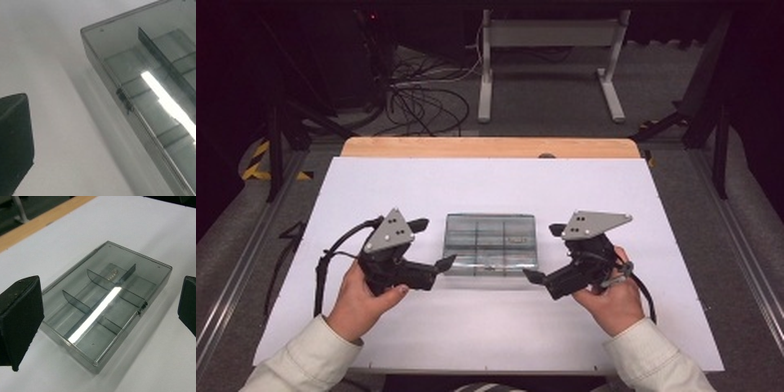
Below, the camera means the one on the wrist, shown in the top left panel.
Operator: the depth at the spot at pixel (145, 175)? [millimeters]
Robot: 226 mm
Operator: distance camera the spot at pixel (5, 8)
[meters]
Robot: 0.382 m
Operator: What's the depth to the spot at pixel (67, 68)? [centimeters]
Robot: 30.5 cm
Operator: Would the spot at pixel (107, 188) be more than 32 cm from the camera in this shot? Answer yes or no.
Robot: no
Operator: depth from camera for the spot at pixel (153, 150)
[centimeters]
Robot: 20.2 cm
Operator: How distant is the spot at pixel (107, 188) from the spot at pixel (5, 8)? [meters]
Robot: 0.273 m
